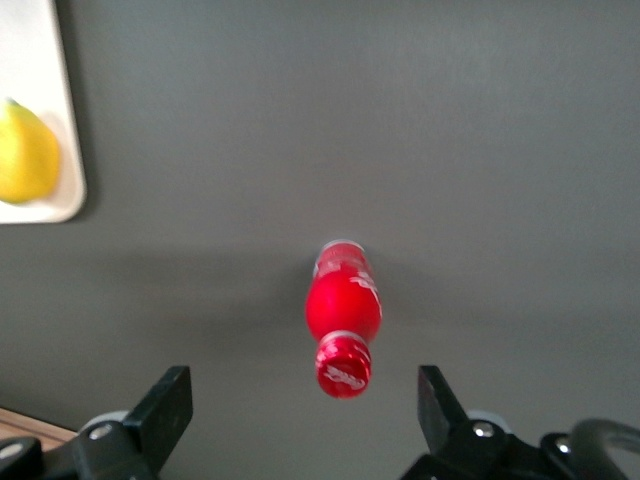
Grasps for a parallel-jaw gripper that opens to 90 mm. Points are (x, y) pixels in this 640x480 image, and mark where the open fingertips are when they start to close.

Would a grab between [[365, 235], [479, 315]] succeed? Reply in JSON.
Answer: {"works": false, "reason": "misses"}

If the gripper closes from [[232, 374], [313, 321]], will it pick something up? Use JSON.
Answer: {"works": false, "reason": "finger_hits_object"}

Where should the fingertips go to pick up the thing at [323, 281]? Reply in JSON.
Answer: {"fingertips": [[297, 330], [388, 328]]}

